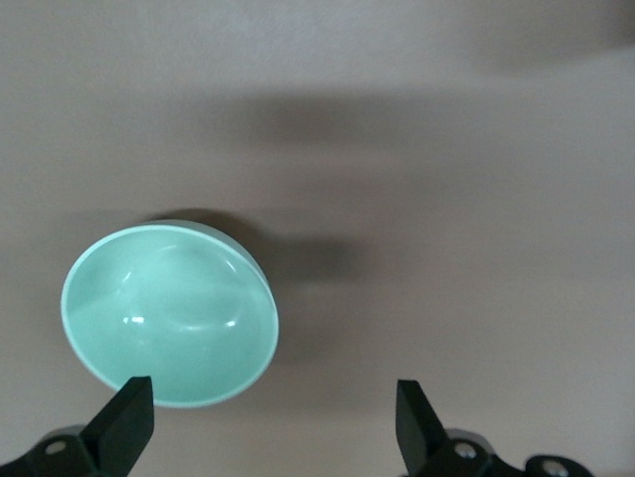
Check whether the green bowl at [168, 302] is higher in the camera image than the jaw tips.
Yes.
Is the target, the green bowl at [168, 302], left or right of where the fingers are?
Left.
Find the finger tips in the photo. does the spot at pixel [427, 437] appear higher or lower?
Lower.
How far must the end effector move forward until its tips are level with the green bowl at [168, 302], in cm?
14.4 centimeters.
